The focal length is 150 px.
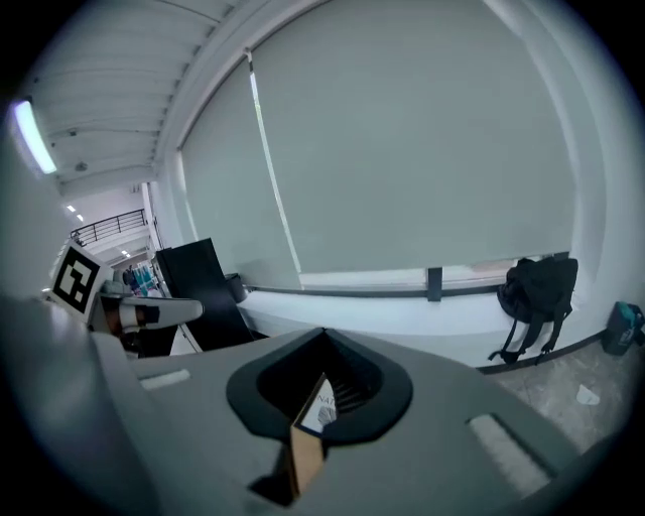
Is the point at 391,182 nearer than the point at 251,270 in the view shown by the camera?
Yes

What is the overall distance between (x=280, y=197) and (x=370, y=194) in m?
0.565

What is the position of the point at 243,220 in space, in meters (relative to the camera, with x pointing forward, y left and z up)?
(1.178, 0.676, 0.285)

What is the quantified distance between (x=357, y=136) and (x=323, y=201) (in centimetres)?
37.5

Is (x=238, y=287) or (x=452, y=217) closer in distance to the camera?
(x=452, y=217)

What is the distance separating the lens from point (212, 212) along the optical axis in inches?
54.96

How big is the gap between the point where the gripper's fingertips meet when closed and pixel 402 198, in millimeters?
712

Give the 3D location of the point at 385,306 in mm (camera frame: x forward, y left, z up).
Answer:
(858, -372, -319)

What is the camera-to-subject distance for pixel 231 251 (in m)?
1.420

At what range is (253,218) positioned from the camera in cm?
111.2

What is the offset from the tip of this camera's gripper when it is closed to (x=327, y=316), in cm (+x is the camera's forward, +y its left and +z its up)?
(80.7, -2.7, -34.1)

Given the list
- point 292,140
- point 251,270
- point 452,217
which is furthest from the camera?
point 251,270

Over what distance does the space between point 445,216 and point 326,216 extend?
60.1 cm

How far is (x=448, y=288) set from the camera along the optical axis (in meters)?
0.736

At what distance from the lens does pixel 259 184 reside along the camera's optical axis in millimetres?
982

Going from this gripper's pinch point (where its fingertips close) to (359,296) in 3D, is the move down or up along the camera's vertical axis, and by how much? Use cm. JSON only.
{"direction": "down", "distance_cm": 24.4}

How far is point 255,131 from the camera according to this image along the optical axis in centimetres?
85.1

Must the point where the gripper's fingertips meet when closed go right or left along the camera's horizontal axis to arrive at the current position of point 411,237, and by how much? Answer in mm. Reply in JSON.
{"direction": "right", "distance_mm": 426}

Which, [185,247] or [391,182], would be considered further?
[185,247]

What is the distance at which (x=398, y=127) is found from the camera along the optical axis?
525 mm

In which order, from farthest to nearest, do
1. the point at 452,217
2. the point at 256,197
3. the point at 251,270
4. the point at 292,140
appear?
1. the point at 251,270
2. the point at 256,197
3. the point at 292,140
4. the point at 452,217

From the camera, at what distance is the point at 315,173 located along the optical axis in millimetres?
778

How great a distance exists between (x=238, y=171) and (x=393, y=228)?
1201mm

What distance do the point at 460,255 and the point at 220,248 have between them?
6.728ft

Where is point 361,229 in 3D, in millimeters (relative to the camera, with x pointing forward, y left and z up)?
(769, -193, 129)

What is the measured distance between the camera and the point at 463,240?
0.558 metres

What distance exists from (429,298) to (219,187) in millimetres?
1899
